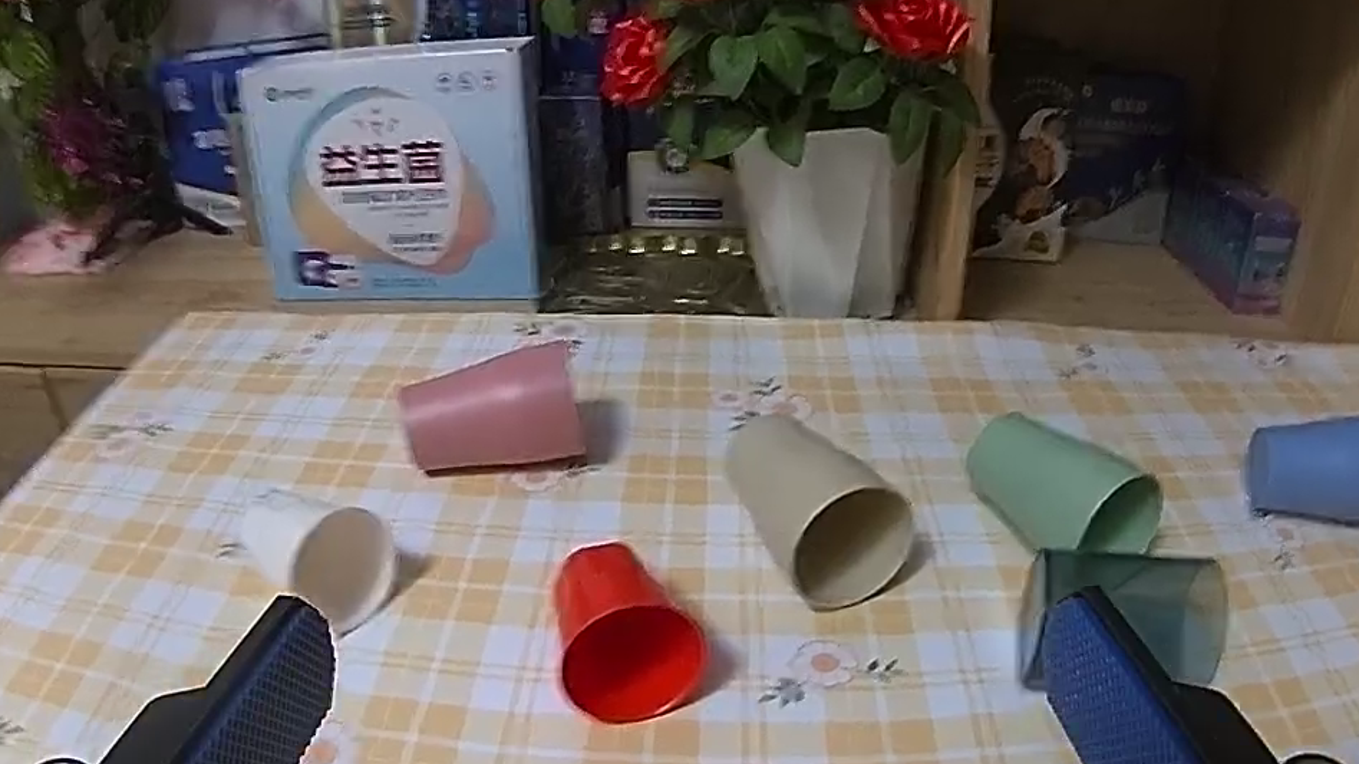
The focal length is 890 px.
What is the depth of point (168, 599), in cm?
41.9
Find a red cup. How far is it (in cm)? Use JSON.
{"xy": [629, 649], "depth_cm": 39.5}
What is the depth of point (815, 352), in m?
0.675
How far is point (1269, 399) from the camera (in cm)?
60.7
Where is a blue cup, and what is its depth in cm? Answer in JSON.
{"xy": [1322, 468], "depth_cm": 44.9}
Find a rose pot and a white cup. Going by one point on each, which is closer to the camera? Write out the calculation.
Rose pot: at (828, 223), depth ≈ 69.7 cm
White cup: at (317, 553), depth ≈ 39.8 cm
Comparison: 39.8 < 69.7
Closer to the camera: white cup
